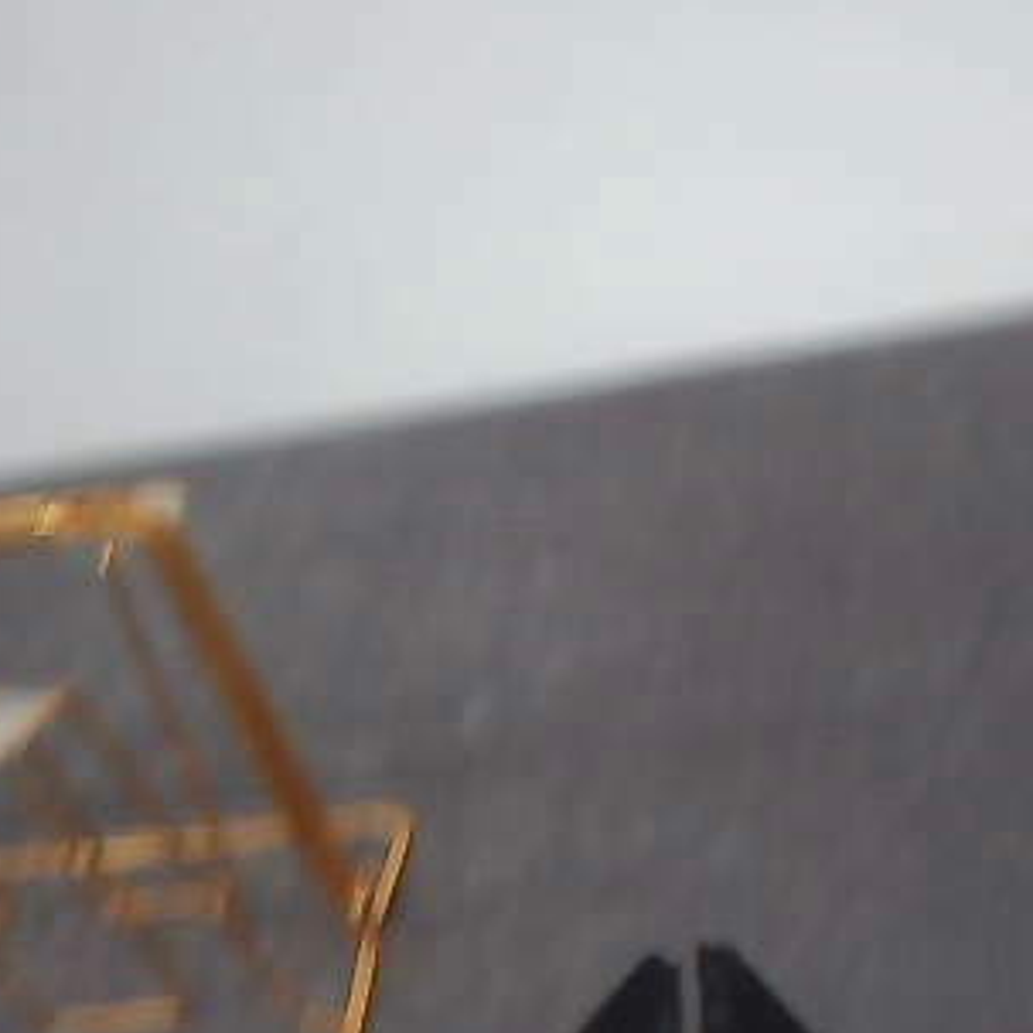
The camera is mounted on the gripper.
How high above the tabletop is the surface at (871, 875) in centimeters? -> It's 0.0 cm up.
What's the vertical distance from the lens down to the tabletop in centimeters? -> It's 33.4 cm up.
